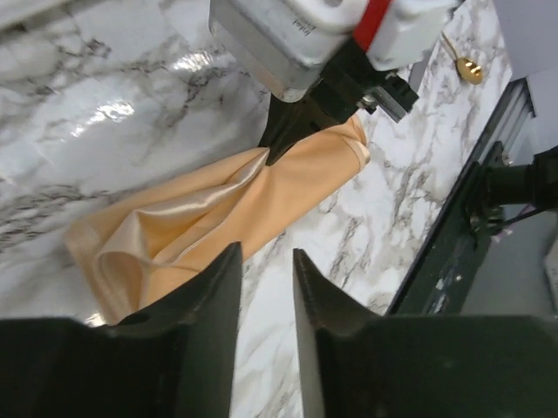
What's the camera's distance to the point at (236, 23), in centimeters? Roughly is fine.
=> 10
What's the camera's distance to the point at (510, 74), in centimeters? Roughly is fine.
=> 67
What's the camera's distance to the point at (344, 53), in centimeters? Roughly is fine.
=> 10
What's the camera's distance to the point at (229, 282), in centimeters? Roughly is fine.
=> 11
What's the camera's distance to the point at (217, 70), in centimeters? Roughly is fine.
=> 26
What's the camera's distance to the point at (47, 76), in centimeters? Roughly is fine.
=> 19
